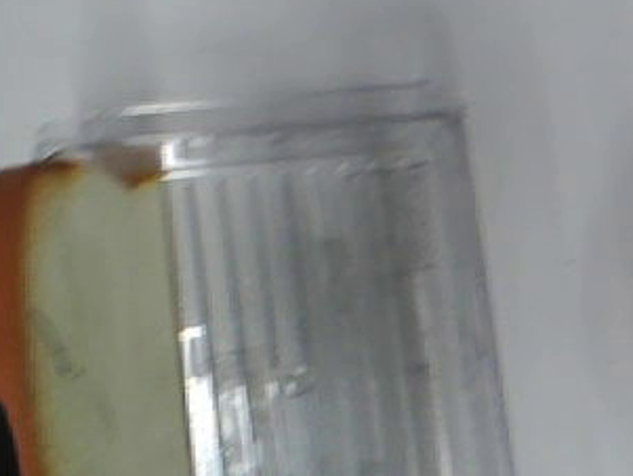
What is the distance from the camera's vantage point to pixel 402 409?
1.231ft

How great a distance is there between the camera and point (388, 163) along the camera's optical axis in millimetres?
379

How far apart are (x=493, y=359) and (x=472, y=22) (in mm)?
125

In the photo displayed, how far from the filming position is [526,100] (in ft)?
1.250

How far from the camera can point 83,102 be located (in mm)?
379

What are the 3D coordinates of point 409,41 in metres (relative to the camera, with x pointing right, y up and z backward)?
(0.034, 0.073, -0.382)

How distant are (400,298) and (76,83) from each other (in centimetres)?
13.8

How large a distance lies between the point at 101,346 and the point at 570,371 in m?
0.177

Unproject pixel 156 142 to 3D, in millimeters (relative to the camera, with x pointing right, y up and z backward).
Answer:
(-56, 34, -376)

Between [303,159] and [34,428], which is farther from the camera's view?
[303,159]

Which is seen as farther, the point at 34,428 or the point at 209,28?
the point at 209,28

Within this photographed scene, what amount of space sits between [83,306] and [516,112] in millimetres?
182

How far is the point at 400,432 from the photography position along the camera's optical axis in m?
0.375

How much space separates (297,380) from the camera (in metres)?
0.376

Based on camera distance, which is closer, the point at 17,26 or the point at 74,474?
the point at 74,474

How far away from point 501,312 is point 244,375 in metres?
0.095

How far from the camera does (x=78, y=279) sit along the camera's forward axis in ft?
0.898

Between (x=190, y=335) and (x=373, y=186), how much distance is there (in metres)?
0.084

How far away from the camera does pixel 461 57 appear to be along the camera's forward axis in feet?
1.252

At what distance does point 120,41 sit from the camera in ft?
1.247

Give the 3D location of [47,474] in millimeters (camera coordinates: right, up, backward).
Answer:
(-60, -53, -246)
